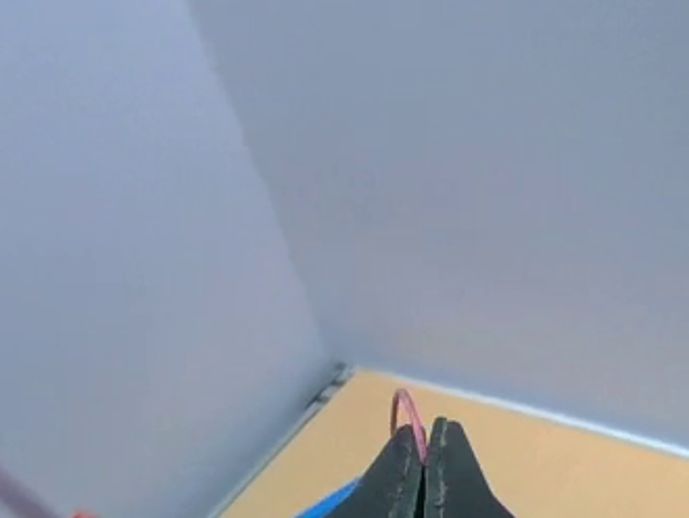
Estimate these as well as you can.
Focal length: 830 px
[request] What's the depth of the spot at 268,245 in this frame?
[1] 40.6 cm
[2] 88.7 cm
[3] 27.5 cm
[4] 60.0 cm
[reply] [2] 88.7 cm
[request] Tell me how far into the scene the spot at 312,184 sits, measured from the camera.
[1] 55.4 cm
[2] 121.9 cm
[3] 82.2 cm
[4] 37.4 cm
[reply] [3] 82.2 cm
[request] What's the camera depth reading for the spot at 681,458?
[1] 70.3 cm
[2] 37.1 cm
[reply] [1] 70.3 cm
[request] the spot at 230,422 vs the spot at 562,237, which is further away
[1] the spot at 562,237
[2] the spot at 230,422
[reply] [2] the spot at 230,422
[request] How far away from the viewer does the spot at 594,370 sit?
[1] 45.2 cm
[2] 117.3 cm
[3] 72.8 cm
[reply] [3] 72.8 cm
[request] Depth estimate for the spot at 575,101, please.
[1] 32.4 cm
[2] 58.4 cm
[3] 18.0 cm
[4] 10.0 cm
[reply] [2] 58.4 cm
